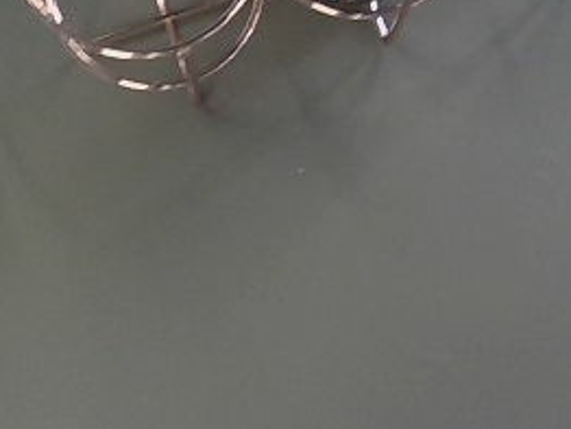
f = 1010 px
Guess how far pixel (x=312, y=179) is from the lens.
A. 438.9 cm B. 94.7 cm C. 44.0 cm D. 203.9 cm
C.
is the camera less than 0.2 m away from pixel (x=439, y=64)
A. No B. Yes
A.
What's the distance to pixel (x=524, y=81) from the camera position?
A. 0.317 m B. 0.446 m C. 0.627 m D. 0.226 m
B.
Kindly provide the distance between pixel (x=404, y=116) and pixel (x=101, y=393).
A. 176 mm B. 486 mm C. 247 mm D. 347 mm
A.
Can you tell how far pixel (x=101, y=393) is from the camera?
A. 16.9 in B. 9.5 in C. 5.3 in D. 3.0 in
A.
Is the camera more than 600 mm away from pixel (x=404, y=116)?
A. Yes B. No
B.
